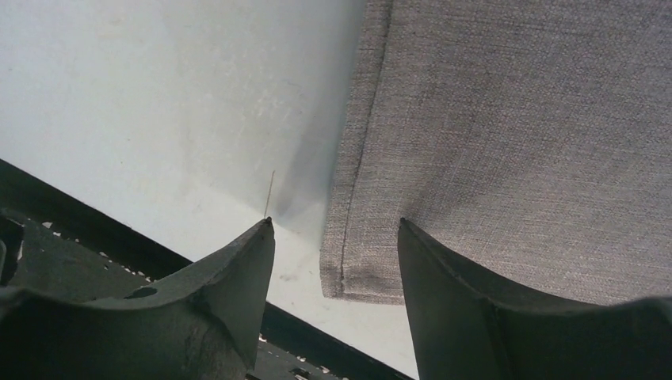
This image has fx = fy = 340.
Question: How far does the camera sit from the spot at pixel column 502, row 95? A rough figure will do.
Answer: Roughly 0.12 meters

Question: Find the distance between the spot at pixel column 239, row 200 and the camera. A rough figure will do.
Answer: Roughly 0.16 meters

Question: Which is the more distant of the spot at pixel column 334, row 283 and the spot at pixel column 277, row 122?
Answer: The spot at pixel column 334, row 283

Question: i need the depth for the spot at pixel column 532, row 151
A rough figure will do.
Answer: Roughly 0.13 meters

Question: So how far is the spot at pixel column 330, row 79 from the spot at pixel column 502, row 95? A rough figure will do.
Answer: Roughly 0.06 meters

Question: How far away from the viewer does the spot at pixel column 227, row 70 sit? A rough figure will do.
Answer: Roughly 0.13 meters

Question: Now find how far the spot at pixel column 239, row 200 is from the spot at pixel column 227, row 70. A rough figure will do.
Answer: Roughly 0.06 meters

